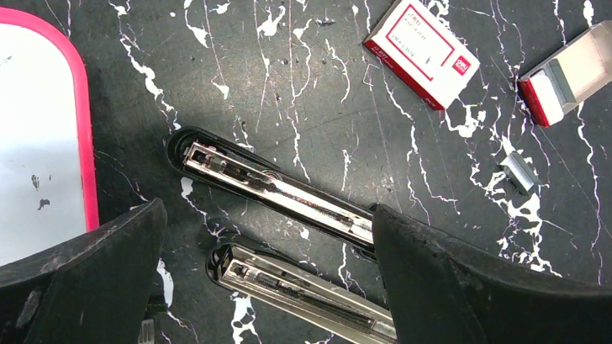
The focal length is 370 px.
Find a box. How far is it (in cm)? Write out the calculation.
Pixel: (410, 40)
Edges: (384, 16), (463, 88)
Apparent size = sqrt((463 - 384)^2 + (88 - 16)^2) = 107 px
Physical size: about 7.0 cm
Distance from the camera = focal length * physical size / apparent size = 370 * 7.0 / 107 = 24.2 cm
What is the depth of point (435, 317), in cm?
9.1
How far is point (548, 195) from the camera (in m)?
0.269
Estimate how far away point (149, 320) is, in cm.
22.6
